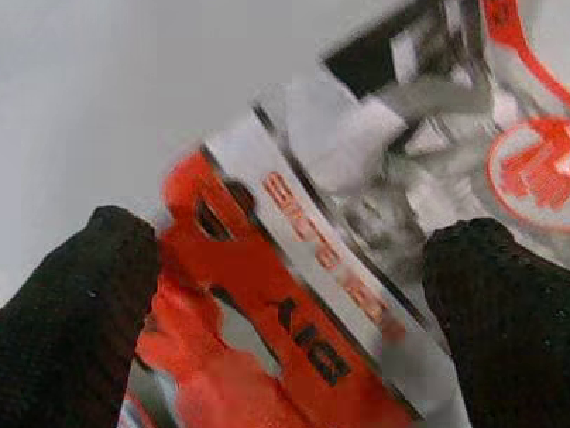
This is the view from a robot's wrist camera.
Under 24 centimeters from the camera, the spot at <425, 399>? Answer: yep
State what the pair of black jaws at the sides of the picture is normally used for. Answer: gripping objects
Which of the spot at <480, 373> and the spot at <241, 425> is at the greater distance from the camera? Answer: spot at <241, 425>
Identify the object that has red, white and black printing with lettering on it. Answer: a printed packet
Find the distance between the spot at <241, 425> and the packet @ <360, 267>. In centimeters, please. Answer: 3.7
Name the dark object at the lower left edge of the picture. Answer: a gripper finger
